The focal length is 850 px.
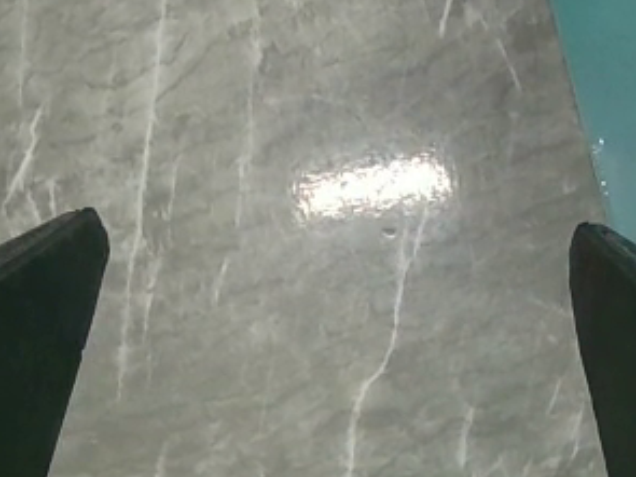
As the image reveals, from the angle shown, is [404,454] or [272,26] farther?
[404,454]

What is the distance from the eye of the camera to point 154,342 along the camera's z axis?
34.9cm

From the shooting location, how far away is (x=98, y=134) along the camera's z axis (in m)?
0.320

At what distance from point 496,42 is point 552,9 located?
0.072 ft

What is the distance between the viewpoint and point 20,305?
0.121 meters

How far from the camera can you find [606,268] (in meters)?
0.128

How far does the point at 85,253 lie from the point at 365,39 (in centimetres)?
17.3

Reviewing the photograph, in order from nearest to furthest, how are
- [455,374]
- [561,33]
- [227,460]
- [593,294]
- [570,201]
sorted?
[593,294] < [561,33] < [570,201] < [455,374] < [227,460]

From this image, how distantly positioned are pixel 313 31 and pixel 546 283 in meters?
0.127

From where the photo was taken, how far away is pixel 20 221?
0.337m

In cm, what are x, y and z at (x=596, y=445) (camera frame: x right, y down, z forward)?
(11.0, 8.1, 33.8)

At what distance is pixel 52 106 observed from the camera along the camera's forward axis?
1.045ft

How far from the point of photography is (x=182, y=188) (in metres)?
0.323

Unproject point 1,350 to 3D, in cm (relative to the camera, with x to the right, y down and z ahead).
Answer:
(-4.1, 1.4, 11.5)

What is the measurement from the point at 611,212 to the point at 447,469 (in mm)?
125

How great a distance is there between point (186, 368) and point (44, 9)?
0.150m

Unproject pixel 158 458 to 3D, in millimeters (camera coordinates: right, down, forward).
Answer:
(-66, 91, 369)

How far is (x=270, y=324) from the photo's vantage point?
13.33 inches

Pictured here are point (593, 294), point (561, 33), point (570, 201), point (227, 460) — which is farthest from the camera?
point (227, 460)

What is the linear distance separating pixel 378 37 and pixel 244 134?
61 mm

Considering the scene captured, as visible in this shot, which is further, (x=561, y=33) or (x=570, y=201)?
(x=570, y=201)

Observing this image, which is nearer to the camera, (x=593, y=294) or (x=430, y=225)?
(x=593, y=294)

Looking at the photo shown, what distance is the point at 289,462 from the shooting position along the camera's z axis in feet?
1.183
